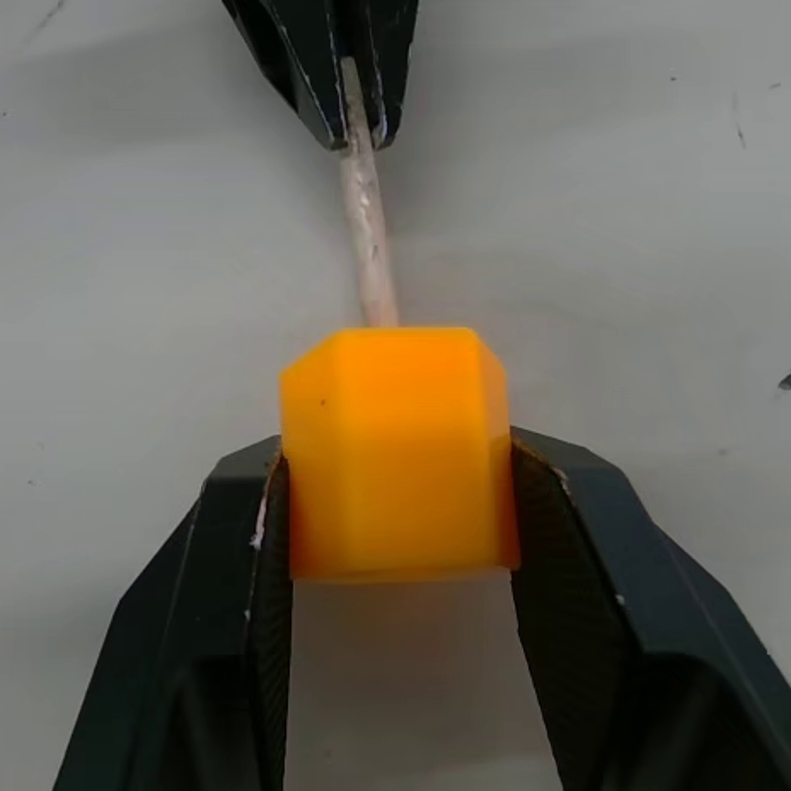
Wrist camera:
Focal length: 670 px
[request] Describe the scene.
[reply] Two black gripper jaws at the bottom hold a yellow-orange piece with angled edges over a pale grey surface. A thin, whitish stick or cord runs from behind the piece up to a pair of dark jaws at the top. The surface has a few small dark marks and specks.
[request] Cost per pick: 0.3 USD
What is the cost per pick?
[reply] The cost per pick is 0.3 USD.
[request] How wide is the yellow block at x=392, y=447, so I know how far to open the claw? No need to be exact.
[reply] 28 mm
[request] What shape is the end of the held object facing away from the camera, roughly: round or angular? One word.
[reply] Angular
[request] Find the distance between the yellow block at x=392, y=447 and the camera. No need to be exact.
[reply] 78 mm
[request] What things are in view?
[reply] A yellow-orange block, a thin whitish stick or cord, black gripper jaws, another pair of dark jaws and a pale grey surface.
